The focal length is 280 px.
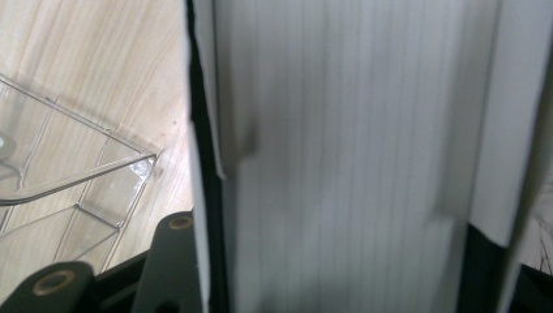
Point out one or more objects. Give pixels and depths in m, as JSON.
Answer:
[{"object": "organizer", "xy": [78, 176], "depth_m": 0.254}]

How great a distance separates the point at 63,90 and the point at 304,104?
0.271 metres

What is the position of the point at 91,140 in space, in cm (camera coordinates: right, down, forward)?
(-16.3, -1.5, 24.9)

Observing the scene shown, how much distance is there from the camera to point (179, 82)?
238 mm

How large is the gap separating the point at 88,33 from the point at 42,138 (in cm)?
10.2

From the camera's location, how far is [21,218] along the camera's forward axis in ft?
0.859

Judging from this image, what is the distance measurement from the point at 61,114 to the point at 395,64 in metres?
0.285

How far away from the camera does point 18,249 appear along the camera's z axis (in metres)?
0.267

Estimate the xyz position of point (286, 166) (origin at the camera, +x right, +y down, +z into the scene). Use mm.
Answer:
(2, 2, 57)

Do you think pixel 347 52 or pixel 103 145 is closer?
pixel 347 52

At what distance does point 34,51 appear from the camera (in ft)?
0.780

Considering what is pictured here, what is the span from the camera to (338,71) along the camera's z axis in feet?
0.178

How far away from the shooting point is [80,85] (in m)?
0.241

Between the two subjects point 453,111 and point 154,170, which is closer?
point 453,111

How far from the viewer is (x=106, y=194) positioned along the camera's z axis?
25.6cm

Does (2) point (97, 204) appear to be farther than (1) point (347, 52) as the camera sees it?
Yes

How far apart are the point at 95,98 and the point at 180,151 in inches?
3.36

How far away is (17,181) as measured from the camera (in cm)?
25.6
